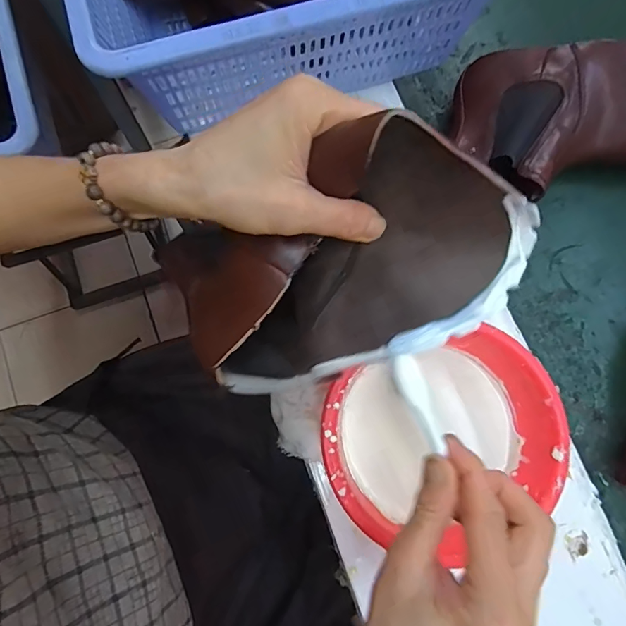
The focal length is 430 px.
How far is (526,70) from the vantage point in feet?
1.480

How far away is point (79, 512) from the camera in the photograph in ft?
0.764

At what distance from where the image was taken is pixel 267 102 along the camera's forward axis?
212mm

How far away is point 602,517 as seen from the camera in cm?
40.2

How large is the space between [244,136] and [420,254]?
0.123 m

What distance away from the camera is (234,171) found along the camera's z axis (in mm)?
220

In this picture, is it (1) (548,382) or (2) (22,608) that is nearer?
(2) (22,608)

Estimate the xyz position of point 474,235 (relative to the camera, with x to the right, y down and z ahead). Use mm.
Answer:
(97, -46, 258)

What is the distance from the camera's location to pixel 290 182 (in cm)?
22.1

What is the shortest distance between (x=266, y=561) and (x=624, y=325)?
458mm

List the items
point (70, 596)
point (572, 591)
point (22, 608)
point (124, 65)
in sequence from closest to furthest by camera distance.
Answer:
point (22, 608) → point (70, 596) → point (124, 65) → point (572, 591)

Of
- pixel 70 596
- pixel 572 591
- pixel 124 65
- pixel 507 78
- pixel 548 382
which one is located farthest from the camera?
pixel 507 78

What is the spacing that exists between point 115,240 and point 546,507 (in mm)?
1116

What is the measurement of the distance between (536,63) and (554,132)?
3.05 inches

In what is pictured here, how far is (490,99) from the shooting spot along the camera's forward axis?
46.0cm

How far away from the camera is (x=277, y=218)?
0.223m

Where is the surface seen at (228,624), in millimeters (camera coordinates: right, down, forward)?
(-79, 291, 398)

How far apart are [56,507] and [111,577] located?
0.054 m

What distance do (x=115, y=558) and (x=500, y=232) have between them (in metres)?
0.293

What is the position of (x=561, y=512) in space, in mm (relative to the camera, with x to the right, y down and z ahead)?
(230, 185, 398)

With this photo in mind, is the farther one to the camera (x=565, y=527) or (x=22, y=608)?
(x=565, y=527)

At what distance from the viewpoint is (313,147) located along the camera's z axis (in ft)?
0.724
